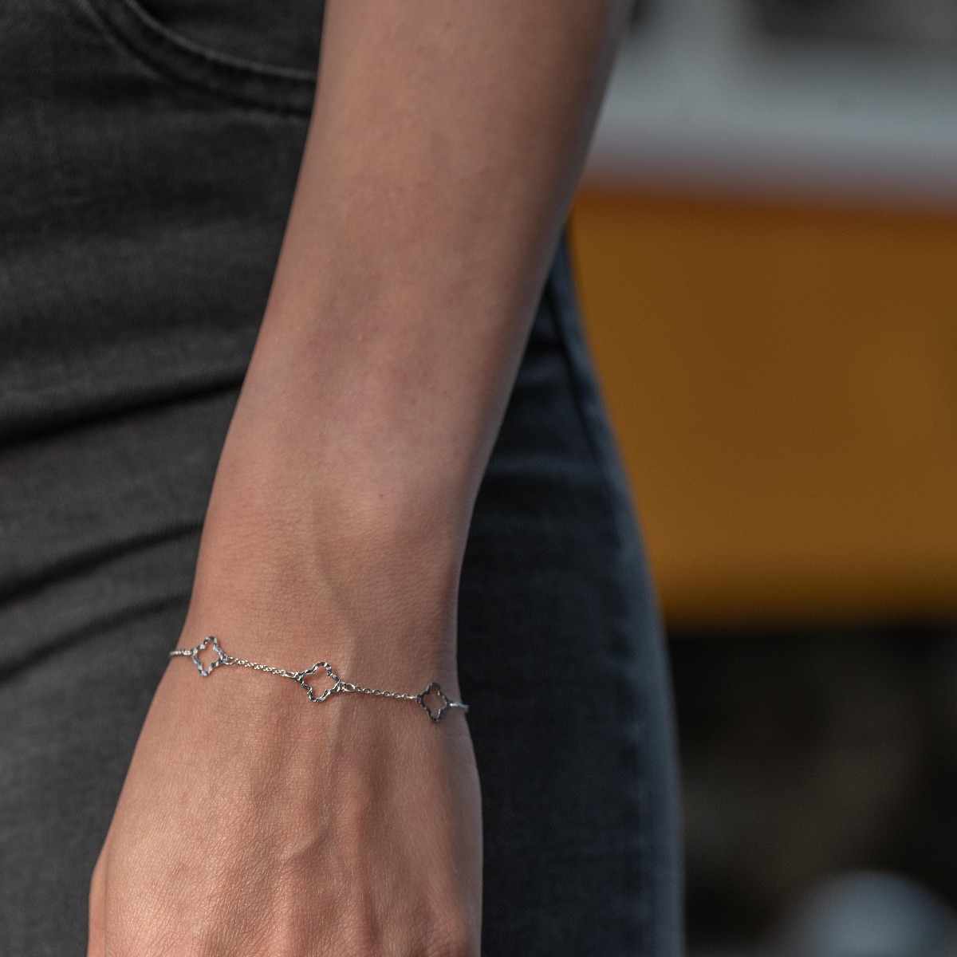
What is the real-world size of the silver bracelet at its longest? [inches] Digits only.
Answer: 2.3
distance from camera to the silver bracelet? [inches] Digits only.
Answer: 12.8
